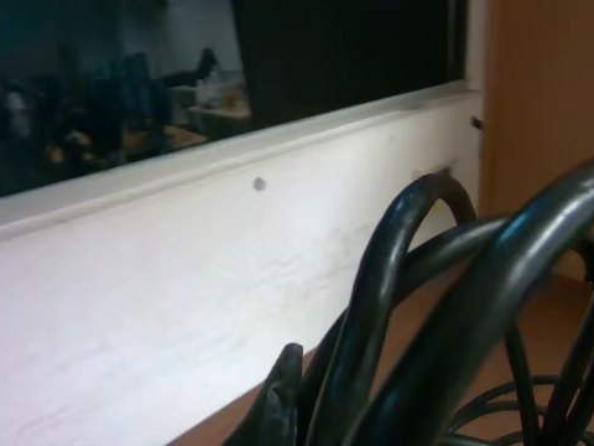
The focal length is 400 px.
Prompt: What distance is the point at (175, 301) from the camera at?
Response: 53.8 centimeters.

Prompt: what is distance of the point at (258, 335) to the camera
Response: 64.0 centimeters.

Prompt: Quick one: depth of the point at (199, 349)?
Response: 58.3 centimeters.

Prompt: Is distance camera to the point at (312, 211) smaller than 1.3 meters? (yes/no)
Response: Yes.

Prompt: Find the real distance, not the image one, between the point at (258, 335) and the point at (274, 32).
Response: 46.2 centimeters.

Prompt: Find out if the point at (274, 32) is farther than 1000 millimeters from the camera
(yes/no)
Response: No.

